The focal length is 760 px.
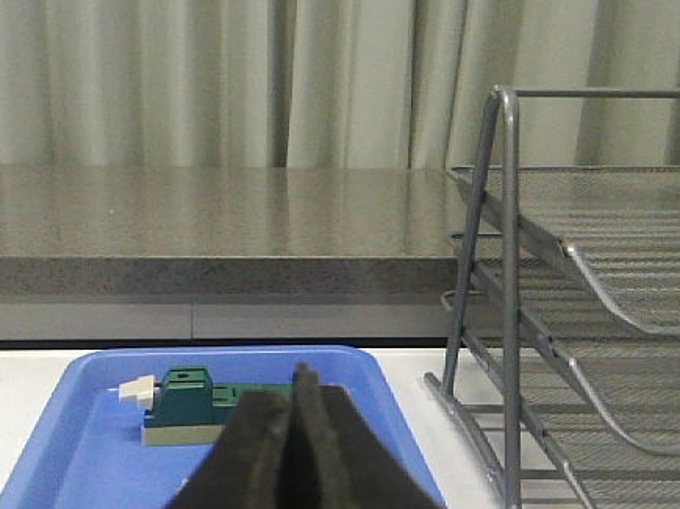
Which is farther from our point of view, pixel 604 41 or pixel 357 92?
pixel 604 41

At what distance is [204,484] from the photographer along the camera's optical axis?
0.293ft

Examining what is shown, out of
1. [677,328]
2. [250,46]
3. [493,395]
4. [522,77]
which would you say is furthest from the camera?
[522,77]

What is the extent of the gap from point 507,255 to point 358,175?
78.9 cm

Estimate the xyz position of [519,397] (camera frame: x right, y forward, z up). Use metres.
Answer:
(0.110, 0.481, -0.088)

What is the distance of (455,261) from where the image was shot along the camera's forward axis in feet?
2.467

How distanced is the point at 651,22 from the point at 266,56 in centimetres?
72.5

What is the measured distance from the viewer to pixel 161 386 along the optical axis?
0.569 m

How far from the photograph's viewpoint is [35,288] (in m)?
0.724

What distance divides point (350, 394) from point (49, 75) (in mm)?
951

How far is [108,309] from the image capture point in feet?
2.434

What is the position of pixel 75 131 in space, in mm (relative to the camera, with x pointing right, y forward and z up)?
(-471, 1346, 219)

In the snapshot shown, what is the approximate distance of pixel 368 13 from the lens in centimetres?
132.6

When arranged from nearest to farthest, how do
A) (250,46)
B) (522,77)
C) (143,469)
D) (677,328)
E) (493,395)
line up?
1. (677,328)
2. (143,469)
3. (493,395)
4. (250,46)
5. (522,77)

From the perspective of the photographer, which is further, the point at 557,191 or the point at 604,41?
the point at 604,41

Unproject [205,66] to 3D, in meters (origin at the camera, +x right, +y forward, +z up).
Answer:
(-0.237, 1.344, 0.332)

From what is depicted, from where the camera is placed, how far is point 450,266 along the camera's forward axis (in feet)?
2.491

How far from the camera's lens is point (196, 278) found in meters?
0.738

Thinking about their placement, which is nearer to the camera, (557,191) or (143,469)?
(143,469)

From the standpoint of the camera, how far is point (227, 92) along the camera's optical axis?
137.3 centimetres

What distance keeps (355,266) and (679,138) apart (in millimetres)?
1059

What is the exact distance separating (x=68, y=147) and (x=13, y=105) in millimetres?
117

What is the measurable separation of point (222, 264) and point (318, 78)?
2.331ft
